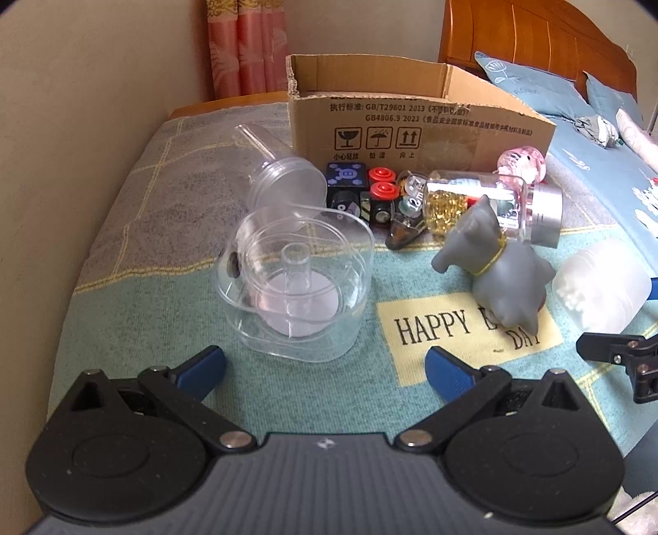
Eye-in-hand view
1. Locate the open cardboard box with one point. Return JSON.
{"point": [411, 119]}
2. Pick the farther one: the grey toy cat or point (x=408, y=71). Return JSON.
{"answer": "point (x=408, y=71)"}
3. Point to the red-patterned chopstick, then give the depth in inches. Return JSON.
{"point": null, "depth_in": null}
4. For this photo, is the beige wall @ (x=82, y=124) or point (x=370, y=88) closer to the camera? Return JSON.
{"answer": "beige wall @ (x=82, y=124)"}
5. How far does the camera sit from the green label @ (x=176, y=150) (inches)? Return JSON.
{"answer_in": null}
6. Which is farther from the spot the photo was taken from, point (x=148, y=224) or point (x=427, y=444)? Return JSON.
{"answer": "point (x=148, y=224)"}
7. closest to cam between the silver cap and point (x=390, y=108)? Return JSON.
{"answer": "silver cap"}
